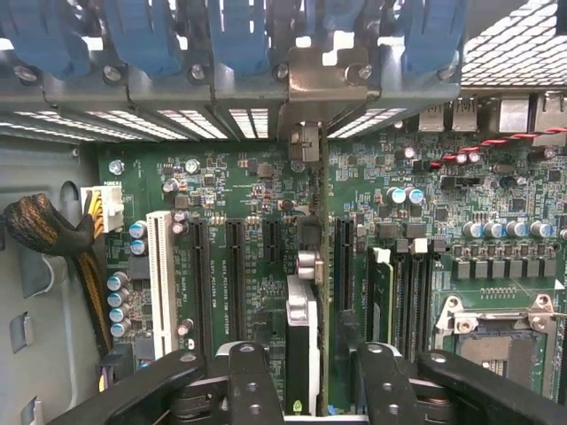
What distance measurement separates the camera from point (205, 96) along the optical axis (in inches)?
3.40

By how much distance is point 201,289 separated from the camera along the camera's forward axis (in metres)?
0.202

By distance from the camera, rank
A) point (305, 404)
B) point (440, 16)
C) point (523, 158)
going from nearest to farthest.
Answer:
point (440, 16) → point (305, 404) → point (523, 158)

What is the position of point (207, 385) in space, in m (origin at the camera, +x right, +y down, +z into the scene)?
(-0.020, 0.045, 0.091)

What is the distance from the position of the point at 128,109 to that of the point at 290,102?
45mm

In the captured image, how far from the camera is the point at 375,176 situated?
19.9 centimetres

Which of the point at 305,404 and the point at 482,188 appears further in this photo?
the point at 482,188

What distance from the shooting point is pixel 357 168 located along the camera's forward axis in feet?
0.649

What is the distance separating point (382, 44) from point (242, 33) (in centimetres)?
3.5

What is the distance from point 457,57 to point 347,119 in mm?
41

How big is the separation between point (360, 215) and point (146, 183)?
0.122m

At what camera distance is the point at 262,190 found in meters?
0.198

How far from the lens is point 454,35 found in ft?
0.237

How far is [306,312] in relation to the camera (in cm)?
13.6

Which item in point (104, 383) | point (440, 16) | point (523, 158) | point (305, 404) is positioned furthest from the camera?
point (523, 158)

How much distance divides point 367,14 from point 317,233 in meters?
0.079

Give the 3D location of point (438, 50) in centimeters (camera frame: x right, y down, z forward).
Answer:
(3.4, -3.6, 7.5)

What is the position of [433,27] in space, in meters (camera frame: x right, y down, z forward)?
(0.031, -0.039, 0.071)

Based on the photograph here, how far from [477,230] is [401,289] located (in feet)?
0.177

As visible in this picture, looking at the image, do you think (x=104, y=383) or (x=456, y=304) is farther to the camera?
(x=456, y=304)

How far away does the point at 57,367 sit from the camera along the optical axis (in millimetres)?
166

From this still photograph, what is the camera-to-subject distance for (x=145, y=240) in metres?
0.195

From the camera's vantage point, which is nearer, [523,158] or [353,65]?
[353,65]
